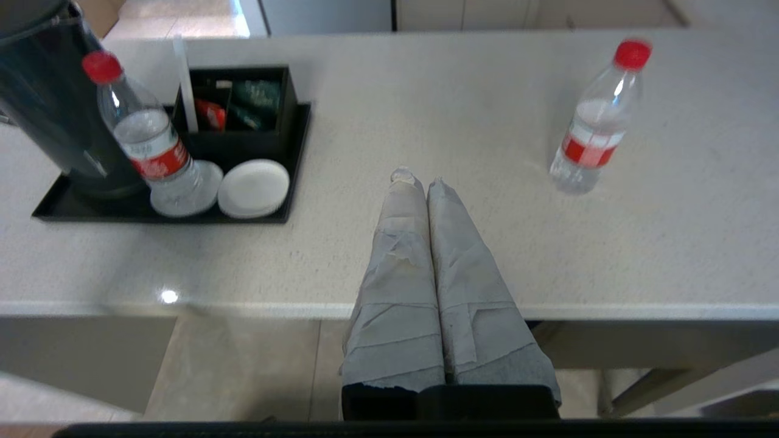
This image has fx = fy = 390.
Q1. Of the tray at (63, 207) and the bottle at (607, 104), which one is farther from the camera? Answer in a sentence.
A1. Of the bottle at (607, 104) and the tray at (63, 207), the more distant from the viewpoint is the tray.

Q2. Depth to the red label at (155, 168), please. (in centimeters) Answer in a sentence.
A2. The red label at (155, 168) lies at roughly 48.5 cm from the camera.

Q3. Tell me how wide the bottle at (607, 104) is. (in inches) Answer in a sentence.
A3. A gripper closing on the bottle at (607, 104) needs an opening of about 2.5 in.

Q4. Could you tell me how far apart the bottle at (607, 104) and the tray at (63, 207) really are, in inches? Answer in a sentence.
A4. The estimated distance from the tray at (63, 207) to the bottle at (607, 104) is 28.6 in.

